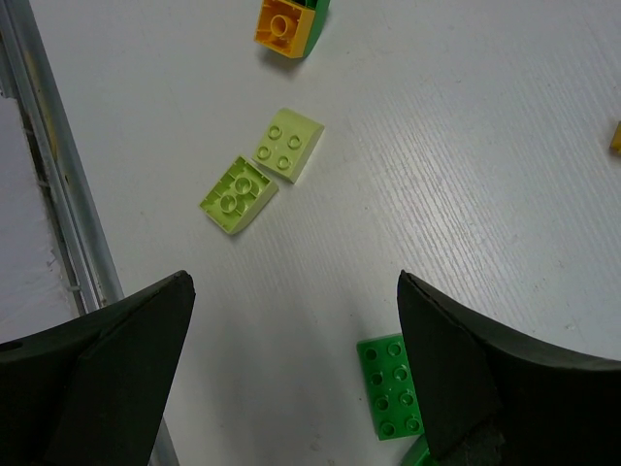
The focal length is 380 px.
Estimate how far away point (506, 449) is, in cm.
7.2
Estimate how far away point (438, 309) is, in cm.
10.7
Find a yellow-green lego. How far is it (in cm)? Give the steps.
Position in the image: (283, 150)
Edges: (272, 171), (302, 115)
Span in pixels = √((302 - 272)² + (171 - 115)²) = 64 px
Physical span ≈ 4.6 cm
Distance = focal length · physical span / span in pixels = 380 · 4.6 / 64 = 27.3 cm
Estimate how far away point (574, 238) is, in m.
0.245
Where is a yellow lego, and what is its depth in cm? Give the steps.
Position in the image: (285, 21)
Edges: (259, 20), (309, 34)
Span in pixels = √((309 - 259)² + (34 - 20)²) = 52 px
Physical span ≈ 3.6 cm
Distance = focal length · physical span / span in pixels = 380 · 3.6 / 52 = 26.3 cm
